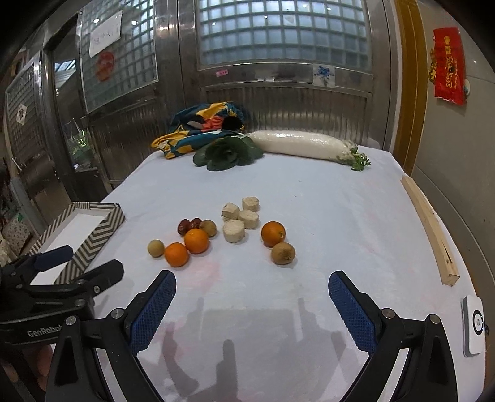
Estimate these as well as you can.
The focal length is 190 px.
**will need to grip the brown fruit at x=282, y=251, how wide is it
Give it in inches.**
Roughly 1.1 in.

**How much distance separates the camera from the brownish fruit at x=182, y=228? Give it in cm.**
Roughly 27.3 cm.

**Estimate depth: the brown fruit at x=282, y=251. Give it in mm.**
Roughly 219 mm.

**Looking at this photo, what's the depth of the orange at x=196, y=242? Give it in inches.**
Roughly 9.5 in.

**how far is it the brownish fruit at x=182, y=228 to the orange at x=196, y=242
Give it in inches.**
Roughly 1.9 in.

